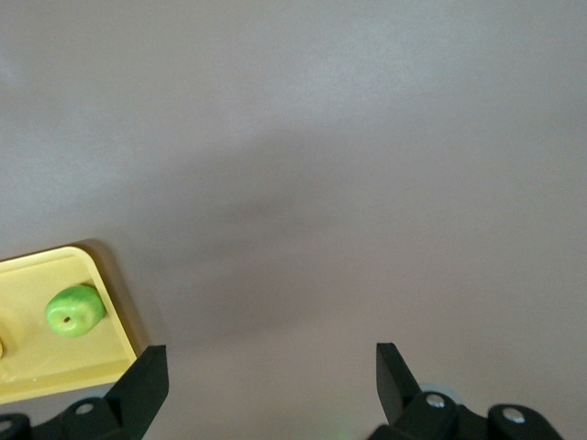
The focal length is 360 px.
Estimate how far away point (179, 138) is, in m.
0.540
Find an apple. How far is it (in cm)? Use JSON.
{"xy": [74, 309], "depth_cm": 55.8}
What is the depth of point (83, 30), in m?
0.499
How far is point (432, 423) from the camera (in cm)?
9.4
